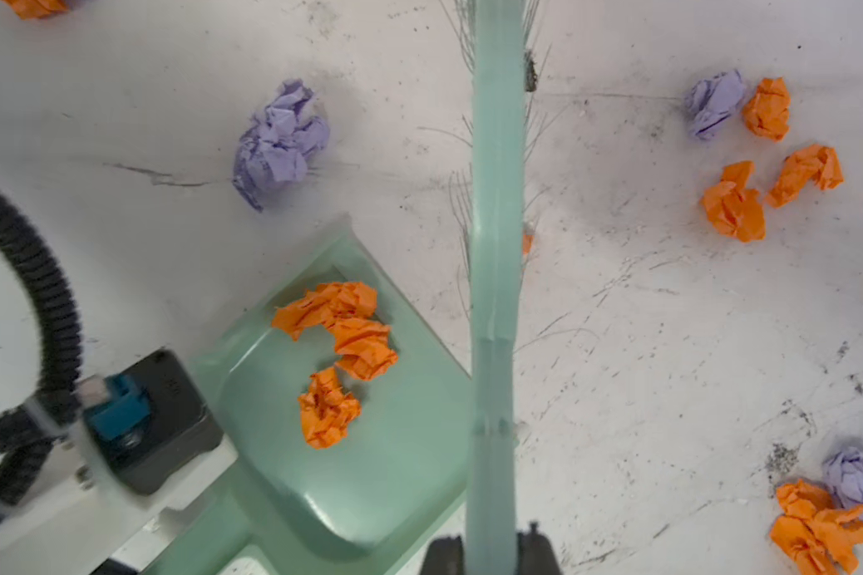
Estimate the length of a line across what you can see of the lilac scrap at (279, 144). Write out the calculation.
True size ≈ 6.3 cm
Edges: (239, 191), (315, 105)
Size in the image = √((315 - 239)² + (191 - 105)²) = 115 px
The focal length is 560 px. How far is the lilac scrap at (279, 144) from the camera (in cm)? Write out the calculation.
Depth = focal length · true size / size in the image = 560 · 6.3 / 115 = 30.7 cm
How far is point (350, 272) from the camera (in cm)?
31.5
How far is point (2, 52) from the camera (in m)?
0.330
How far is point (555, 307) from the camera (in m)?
0.316
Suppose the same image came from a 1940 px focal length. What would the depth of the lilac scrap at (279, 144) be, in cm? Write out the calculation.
Depth = focal length · true size / size in the image = 1940 · 6.3 / 115 = 106.3 cm
